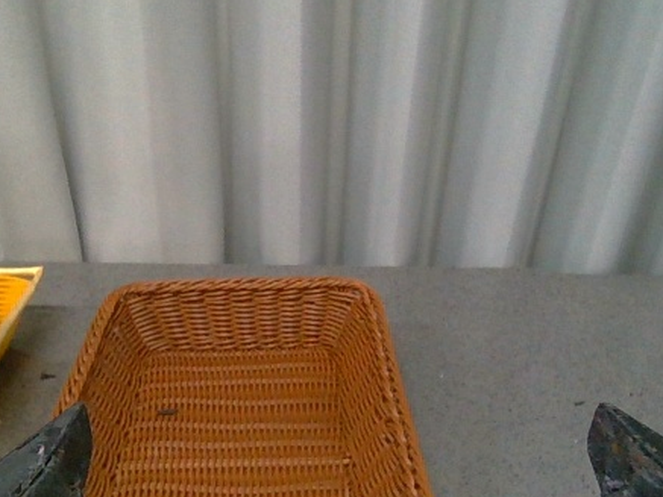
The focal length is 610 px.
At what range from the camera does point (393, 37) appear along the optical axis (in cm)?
62.4

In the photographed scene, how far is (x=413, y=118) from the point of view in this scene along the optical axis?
2.141ft

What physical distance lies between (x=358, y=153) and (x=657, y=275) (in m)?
0.380

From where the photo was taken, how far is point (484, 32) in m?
0.644

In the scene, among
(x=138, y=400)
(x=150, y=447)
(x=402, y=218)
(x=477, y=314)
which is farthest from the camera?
(x=402, y=218)

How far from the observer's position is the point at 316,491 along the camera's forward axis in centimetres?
40.1

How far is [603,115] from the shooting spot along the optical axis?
67.7 centimetres

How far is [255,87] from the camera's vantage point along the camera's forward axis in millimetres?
638

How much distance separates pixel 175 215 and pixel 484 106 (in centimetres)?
35.9

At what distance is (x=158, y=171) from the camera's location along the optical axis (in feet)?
2.127

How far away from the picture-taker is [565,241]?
75.3 cm

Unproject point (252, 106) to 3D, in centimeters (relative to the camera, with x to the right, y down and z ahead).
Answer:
(-8.5, -15.1, 64.9)

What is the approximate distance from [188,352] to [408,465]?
0.812ft

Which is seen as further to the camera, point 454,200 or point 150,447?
point 454,200

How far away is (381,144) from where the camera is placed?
26.71 inches

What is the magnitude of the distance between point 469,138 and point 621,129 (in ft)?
0.502

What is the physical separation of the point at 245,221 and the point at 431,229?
8.93 inches

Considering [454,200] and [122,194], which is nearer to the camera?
[122,194]

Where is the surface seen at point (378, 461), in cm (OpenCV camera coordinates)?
(3.1, 14.0, 39.2)

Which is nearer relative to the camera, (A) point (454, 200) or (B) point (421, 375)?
(B) point (421, 375)

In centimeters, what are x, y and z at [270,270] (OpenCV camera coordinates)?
(-7.3, 2.7, 71.5)

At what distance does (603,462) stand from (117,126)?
0.623 meters

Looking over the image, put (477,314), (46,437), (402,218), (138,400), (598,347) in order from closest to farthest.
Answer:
(46,437), (138,400), (598,347), (477,314), (402,218)
